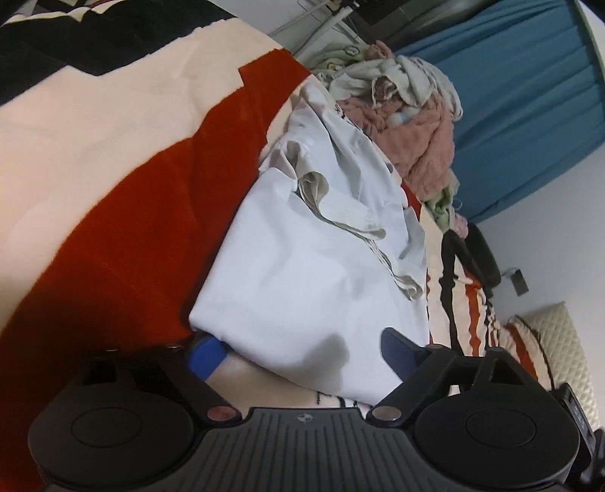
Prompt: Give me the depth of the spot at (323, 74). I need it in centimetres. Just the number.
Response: 105.6

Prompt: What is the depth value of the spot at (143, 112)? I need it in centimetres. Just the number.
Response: 15.6

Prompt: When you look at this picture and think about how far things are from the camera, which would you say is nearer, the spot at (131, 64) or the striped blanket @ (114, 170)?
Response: striped blanket @ (114, 170)

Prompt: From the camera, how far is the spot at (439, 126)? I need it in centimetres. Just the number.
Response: 99.3

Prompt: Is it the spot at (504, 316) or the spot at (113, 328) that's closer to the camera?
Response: spot at (113, 328)

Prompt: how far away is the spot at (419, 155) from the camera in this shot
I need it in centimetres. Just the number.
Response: 104.4

